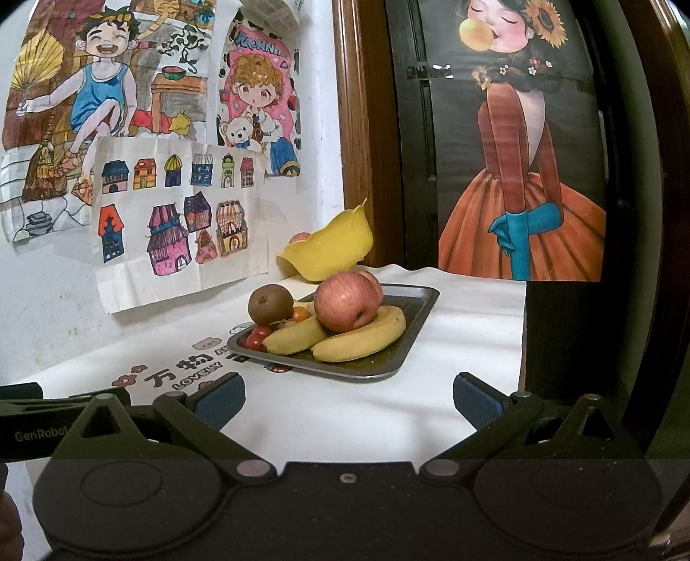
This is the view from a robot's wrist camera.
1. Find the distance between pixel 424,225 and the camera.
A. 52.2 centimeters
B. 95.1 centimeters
B.
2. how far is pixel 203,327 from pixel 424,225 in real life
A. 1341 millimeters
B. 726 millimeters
B.
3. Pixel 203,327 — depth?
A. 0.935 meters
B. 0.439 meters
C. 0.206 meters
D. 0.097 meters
B.
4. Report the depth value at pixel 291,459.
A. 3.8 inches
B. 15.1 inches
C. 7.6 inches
C.
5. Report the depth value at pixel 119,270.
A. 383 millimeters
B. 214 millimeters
A.
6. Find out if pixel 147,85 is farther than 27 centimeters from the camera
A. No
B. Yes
B.
